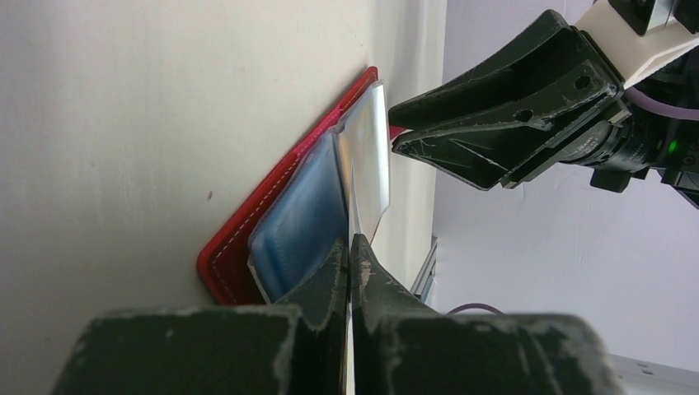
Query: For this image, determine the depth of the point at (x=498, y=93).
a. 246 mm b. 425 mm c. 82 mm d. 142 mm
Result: a.
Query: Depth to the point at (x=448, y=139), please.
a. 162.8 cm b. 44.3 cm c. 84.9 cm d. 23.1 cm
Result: d.
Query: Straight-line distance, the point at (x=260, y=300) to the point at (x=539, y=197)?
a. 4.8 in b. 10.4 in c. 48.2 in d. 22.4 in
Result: d.
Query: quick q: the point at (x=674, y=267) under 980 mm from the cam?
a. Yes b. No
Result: a.
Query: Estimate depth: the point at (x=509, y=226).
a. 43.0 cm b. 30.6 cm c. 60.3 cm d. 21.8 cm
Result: c.
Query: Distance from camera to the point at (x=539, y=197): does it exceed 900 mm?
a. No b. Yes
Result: a.
